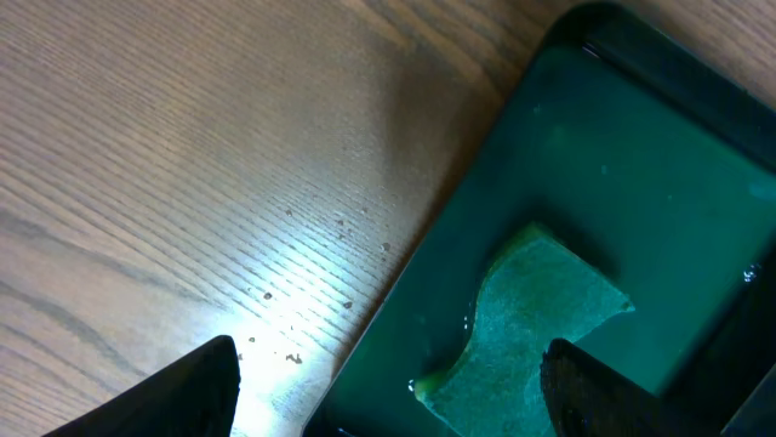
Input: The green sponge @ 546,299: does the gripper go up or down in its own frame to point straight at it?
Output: The gripper should go down.
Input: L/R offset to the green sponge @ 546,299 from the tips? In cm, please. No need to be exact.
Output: It comes to 8 cm to the right.
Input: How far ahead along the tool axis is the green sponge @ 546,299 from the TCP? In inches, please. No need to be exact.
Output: Something like 4 in.
